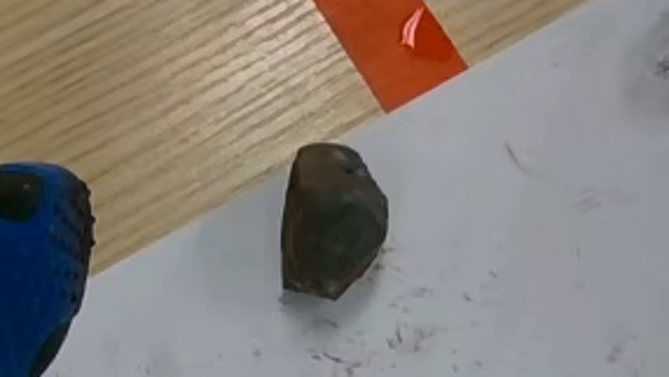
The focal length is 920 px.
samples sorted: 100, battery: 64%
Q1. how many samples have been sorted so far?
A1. 100 samples have been sorted so far.

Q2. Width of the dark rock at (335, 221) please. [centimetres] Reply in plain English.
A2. I'd say 1.8 cm.

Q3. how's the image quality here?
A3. it's a bit soft and low-res, but bright enough to make things out.

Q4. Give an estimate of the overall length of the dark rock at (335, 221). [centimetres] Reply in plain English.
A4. Best guess, 2.8 cm.

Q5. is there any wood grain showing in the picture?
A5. yes, there's wood grain in the upper left.

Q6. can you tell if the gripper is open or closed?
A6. not for sure, since only one blue finger shows at the left edge, but nothing is pressed against it.

